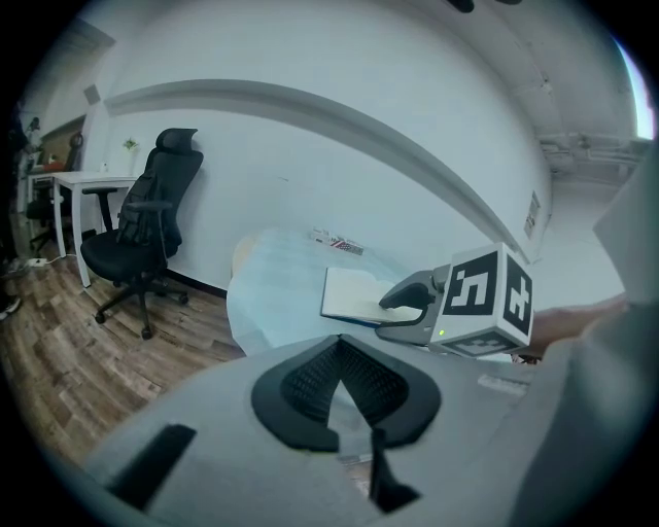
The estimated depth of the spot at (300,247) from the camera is 52 centimetres.
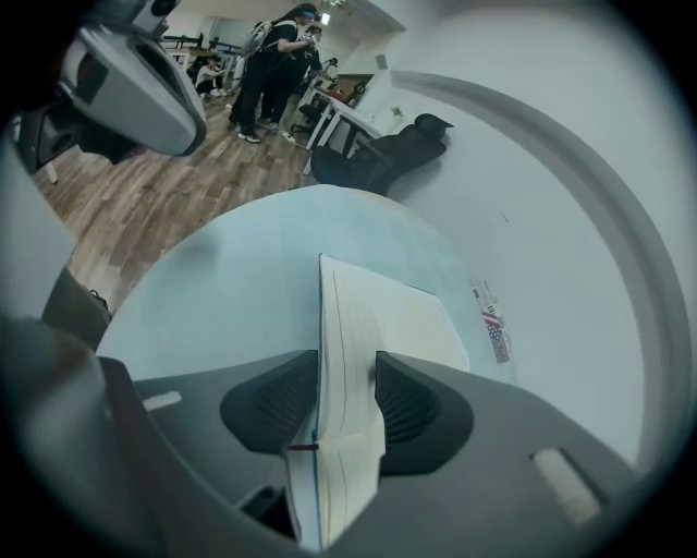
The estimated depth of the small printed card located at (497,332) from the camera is 35 centimetres.
